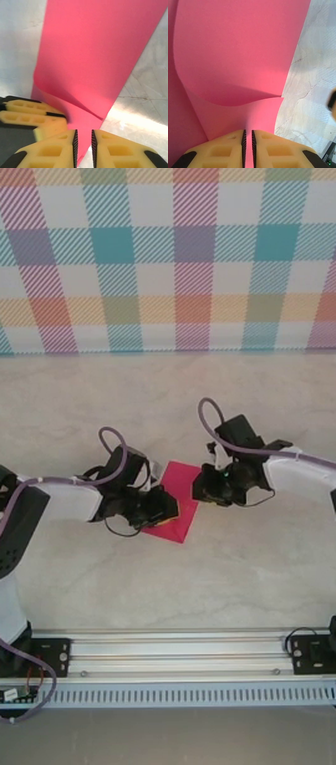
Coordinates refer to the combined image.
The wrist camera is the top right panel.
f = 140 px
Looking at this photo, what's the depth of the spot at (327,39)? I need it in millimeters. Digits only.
172
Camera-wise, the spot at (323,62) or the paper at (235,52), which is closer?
paper at (235,52)
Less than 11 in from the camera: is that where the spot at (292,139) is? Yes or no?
Yes.
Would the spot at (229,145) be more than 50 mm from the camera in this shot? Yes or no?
Yes.
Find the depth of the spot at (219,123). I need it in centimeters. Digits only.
7.8
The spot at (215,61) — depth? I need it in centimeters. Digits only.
6.6
